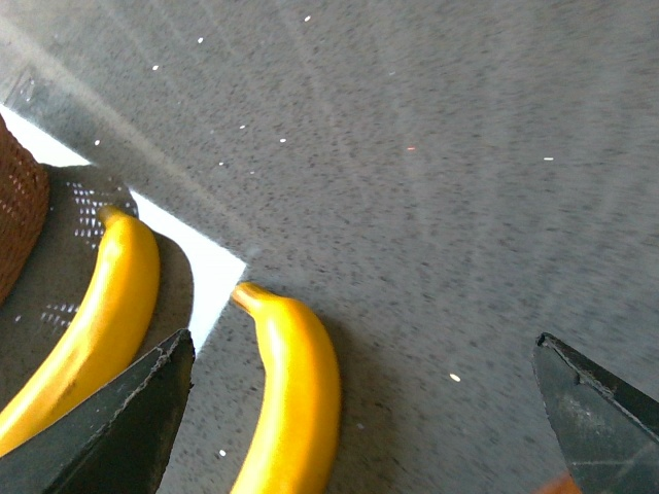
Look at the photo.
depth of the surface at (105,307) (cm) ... 25.3
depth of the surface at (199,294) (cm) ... 28.1
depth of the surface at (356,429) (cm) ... 21.5
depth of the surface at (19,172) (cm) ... 33.2
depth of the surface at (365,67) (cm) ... 31.3
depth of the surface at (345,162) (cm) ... 28.3
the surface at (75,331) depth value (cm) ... 24.5
